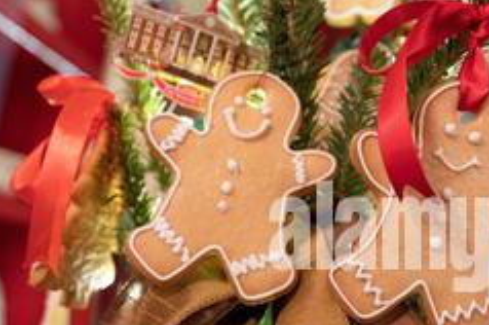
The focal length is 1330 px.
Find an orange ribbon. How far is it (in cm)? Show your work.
Position in the image: (58, 163)
Endpoints: (29, 268), (83, 77)
Span in the image = √((83 - 29)² + (268 - 77)²) = 198 px
Actual span ≈ 8.9 cm
Depth = focal length · actual span / span in the image = 1330 · 8.9 / 198 = 59.8 cm
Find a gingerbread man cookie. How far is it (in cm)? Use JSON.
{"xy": [440, 221], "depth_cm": 56.6}
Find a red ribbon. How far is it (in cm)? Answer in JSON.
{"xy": [475, 68], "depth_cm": 56.9}
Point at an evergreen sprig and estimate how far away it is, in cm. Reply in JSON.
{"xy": [138, 91], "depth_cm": 64.2}
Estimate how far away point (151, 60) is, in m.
0.62
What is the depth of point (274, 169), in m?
0.57
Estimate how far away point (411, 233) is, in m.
0.56
